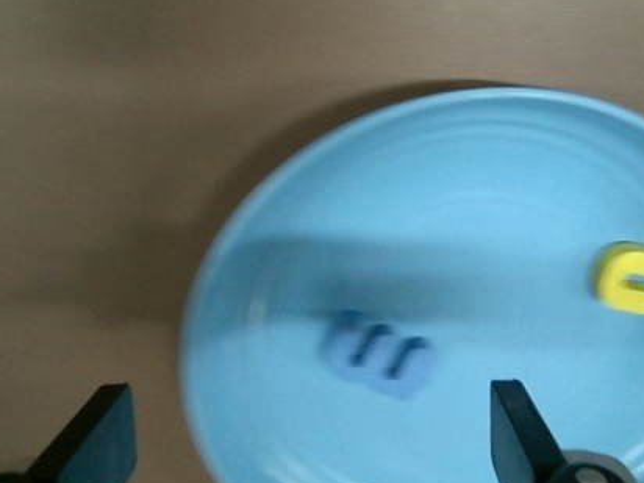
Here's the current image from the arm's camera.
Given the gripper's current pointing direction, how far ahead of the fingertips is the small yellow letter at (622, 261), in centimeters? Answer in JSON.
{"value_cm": 4.3}
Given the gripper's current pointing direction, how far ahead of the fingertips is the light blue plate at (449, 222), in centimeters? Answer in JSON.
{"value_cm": 4.6}
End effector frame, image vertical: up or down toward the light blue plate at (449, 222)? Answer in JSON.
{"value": "up"}
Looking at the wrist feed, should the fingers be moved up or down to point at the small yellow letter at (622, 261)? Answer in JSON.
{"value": "up"}
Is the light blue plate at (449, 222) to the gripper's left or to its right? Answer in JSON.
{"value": "right"}
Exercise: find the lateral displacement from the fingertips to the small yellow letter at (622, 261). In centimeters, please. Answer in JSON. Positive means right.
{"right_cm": 10.3}
